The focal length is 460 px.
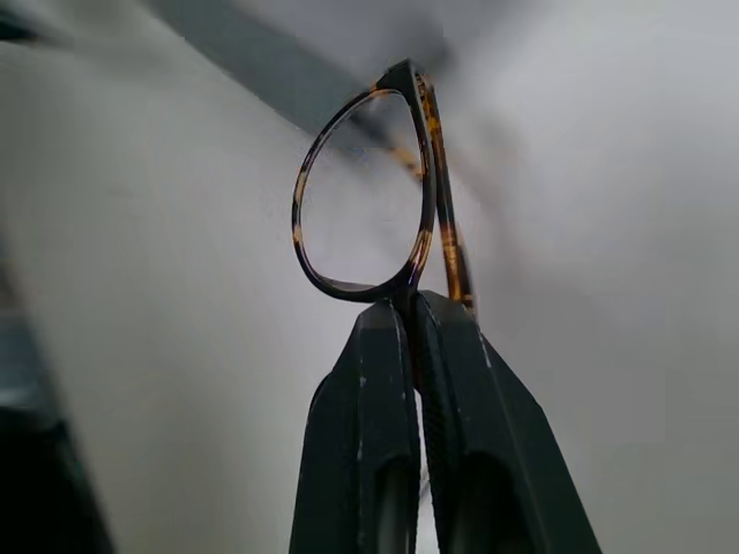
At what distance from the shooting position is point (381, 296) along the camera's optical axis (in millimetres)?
105

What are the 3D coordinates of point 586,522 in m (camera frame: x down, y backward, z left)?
(0.030, -0.055, -0.027)

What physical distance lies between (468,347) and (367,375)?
0.055 ft

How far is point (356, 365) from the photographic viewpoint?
71mm

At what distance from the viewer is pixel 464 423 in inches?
2.42

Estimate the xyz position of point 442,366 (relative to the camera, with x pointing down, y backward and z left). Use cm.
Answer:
(1.4, -7.2, -1.2)

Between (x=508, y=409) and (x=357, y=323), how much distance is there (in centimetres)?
2.9

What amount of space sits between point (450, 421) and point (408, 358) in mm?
13

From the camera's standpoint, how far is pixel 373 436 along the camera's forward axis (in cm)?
6.0

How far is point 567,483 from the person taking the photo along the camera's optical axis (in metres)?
0.058

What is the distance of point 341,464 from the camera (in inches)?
2.32

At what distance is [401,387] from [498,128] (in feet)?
0.406

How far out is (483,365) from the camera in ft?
0.228

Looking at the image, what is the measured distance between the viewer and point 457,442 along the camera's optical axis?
6.2 centimetres

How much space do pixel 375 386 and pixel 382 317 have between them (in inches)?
0.67

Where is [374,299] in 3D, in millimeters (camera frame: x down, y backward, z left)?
(5, -106, -2)

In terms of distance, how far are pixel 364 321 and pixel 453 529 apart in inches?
1.36

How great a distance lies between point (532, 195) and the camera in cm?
15.2

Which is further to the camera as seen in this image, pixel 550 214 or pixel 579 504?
pixel 550 214
